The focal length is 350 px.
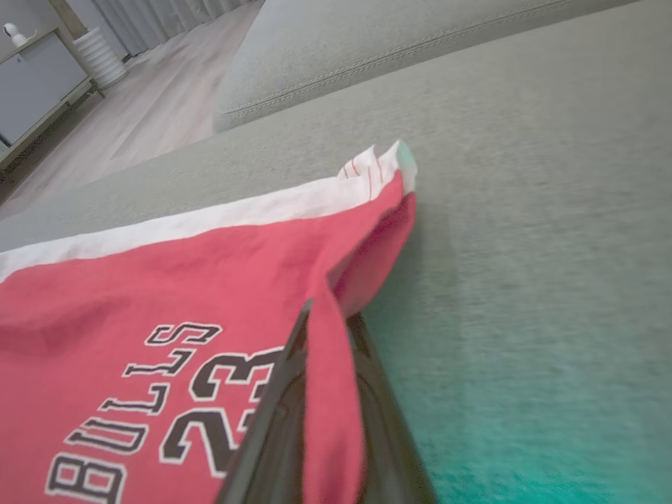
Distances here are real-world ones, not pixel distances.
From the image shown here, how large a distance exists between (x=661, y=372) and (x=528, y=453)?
38 millimetres

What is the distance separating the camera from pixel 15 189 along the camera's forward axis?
5.987ft

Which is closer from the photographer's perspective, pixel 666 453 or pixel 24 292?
pixel 666 453

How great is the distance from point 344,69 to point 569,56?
27.4cm

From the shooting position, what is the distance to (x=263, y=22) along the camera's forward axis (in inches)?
23.75

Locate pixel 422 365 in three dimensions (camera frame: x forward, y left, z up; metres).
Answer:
(0.099, -0.025, -0.033)

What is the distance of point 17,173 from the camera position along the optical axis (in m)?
2.017

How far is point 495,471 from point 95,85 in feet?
10.659

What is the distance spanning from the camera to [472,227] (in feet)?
0.413

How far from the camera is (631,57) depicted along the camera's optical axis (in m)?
0.172

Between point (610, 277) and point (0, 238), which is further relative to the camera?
point (0, 238)

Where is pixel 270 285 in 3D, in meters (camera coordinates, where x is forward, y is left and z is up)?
(0.120, 0.023, -0.012)

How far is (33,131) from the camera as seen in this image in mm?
1970

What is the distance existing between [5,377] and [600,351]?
0.662 ft

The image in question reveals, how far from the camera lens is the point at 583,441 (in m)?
0.077

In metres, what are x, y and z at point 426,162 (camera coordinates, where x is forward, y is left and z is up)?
(0.159, -0.040, 0.040)

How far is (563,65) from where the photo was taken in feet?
0.609

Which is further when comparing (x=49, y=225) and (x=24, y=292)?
(x=49, y=225)

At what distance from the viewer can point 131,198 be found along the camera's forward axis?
0.252 meters

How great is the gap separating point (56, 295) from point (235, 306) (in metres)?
0.099

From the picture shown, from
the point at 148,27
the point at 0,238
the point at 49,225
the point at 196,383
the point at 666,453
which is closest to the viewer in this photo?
the point at 666,453

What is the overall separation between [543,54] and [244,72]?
15.34 inches

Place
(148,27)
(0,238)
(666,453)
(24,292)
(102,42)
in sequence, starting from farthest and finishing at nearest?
(148,27), (102,42), (0,238), (24,292), (666,453)
